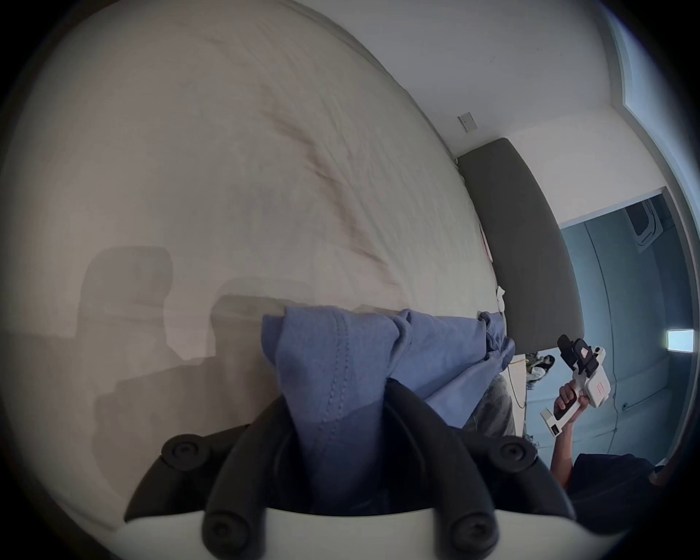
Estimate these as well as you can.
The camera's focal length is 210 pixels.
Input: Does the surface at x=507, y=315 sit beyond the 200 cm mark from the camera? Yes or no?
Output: no
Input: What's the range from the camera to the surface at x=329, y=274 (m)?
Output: 0.142 m
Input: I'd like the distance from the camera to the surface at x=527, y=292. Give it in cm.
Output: 89.1 cm
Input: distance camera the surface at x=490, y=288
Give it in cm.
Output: 75.4 cm
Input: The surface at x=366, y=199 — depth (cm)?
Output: 19.9 cm
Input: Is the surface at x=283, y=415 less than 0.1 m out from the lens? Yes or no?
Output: yes
